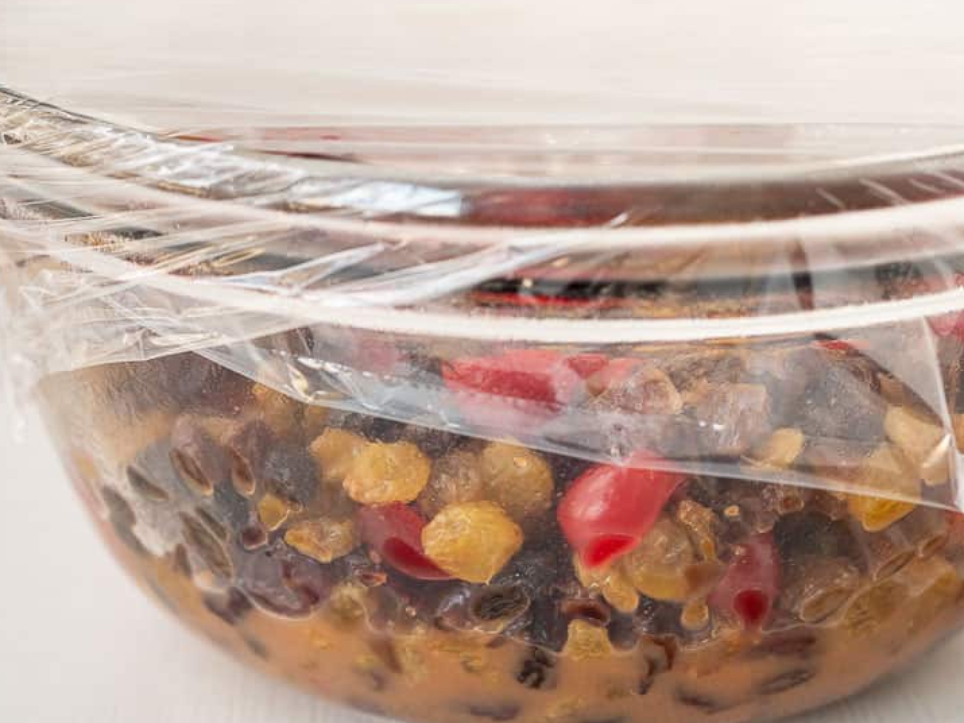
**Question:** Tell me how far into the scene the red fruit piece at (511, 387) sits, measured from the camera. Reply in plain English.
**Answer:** The z-distance from the camera to the red fruit piece at (511, 387) is 445 mm.

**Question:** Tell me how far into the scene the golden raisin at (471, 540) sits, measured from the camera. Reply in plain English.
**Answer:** The z-distance from the camera to the golden raisin at (471, 540) is 453 mm.

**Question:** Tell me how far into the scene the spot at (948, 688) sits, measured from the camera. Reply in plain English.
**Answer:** The z-distance from the camera to the spot at (948, 688) is 548 mm.

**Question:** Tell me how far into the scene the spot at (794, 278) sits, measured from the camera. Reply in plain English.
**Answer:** The z-distance from the camera to the spot at (794, 278) is 433 mm.

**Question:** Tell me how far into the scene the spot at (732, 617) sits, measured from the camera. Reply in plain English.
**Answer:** The z-distance from the camera to the spot at (732, 617) is 471 mm.

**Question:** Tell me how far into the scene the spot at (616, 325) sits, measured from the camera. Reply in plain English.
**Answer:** The z-distance from the camera to the spot at (616, 325) is 437 mm.

